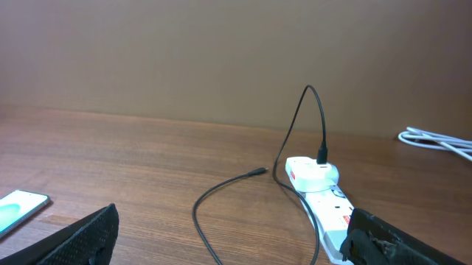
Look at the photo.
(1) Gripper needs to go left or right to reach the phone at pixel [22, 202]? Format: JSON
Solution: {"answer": "left"}
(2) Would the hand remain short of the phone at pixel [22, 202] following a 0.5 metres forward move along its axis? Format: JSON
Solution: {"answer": false}
